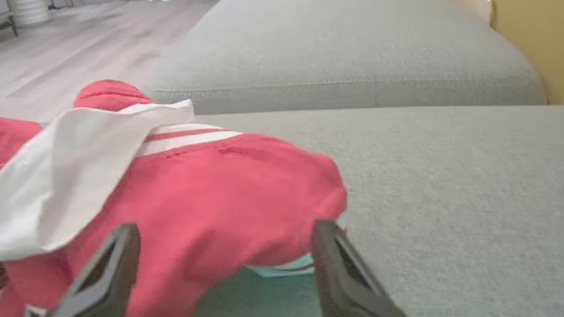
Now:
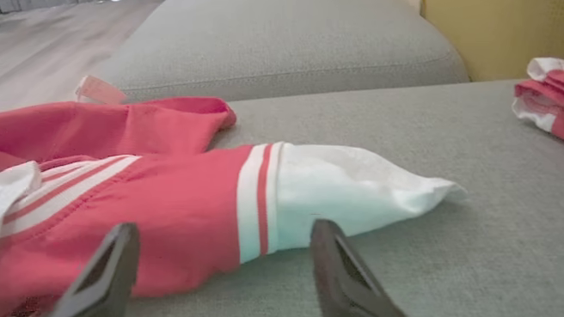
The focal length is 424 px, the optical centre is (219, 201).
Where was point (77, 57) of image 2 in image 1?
[125, 55]
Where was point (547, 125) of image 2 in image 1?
out of view
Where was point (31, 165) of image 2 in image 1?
moved
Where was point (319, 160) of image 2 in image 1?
moved
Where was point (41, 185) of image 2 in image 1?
moved
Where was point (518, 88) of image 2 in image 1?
out of view
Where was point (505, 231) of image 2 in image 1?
out of view
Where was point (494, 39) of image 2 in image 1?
out of view
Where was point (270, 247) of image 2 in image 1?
hidden
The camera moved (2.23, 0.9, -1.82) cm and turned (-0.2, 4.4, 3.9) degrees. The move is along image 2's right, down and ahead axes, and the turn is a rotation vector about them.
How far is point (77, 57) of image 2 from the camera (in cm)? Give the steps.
In image 1: (125, 55)
Lens distortion: small
Corrected for the turn = (125, 55) rotated by (0.2, -4.4, -3.9) degrees = (80, 58)
Shift in x = 80 − 77 = 3 px, too small to triangulate
Depth by eye ≈ 210.7 cm
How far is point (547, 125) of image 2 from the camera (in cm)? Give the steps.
In image 1: out of view, so can't triangulate
Depth by eye ≈ 26.9 cm
